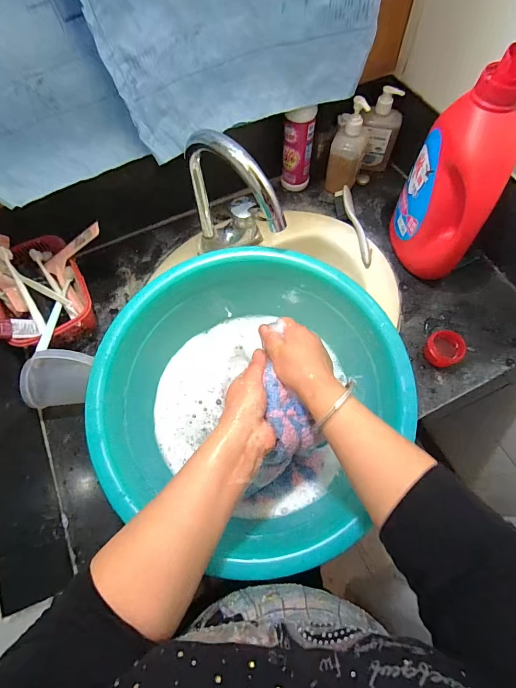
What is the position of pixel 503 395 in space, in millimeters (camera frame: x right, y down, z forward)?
(617, 129, 855)

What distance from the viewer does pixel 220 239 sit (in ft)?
2.12

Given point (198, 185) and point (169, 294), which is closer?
point (169, 294)

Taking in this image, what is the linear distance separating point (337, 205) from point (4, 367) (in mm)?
695

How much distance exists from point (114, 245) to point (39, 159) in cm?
23.2

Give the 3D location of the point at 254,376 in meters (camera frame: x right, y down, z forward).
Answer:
(-0.003, 0.036, 0.376)

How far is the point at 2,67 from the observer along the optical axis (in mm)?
419

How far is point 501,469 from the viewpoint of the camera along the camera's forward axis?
953mm

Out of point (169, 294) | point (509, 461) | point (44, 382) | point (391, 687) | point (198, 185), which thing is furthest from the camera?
point (509, 461)

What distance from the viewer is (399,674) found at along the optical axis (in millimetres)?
182

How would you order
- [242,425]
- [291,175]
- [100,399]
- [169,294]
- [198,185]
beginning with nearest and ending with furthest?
[242,425] < [100,399] < [169,294] < [198,185] < [291,175]

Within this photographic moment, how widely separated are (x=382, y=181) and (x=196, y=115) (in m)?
0.47

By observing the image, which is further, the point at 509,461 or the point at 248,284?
the point at 509,461

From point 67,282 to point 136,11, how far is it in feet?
1.34

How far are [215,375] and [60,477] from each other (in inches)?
11.36

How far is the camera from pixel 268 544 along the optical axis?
1.230 feet

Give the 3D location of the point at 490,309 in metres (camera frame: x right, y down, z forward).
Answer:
(0.446, -0.067, 0.653)

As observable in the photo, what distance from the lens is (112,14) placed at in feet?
1.42

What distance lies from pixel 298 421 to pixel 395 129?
70.4cm

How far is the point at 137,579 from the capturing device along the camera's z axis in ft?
0.86

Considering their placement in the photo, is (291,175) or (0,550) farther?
(291,175)

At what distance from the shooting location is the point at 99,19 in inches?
16.82

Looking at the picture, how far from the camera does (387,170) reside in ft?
2.70
